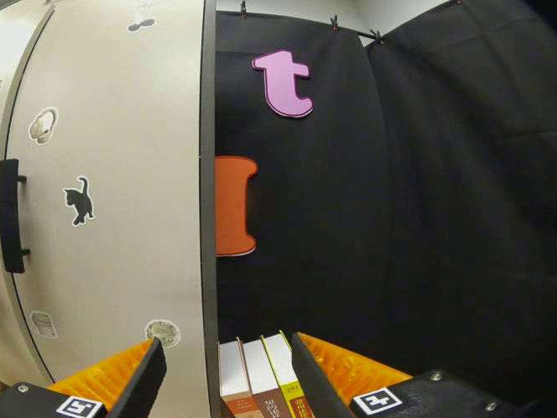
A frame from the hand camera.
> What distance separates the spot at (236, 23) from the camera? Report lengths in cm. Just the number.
77.8
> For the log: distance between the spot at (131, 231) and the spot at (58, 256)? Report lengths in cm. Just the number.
10.4
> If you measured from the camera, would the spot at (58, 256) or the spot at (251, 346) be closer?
spot at (58, 256)
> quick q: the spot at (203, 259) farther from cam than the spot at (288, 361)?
No
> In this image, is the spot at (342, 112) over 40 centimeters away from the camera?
Yes
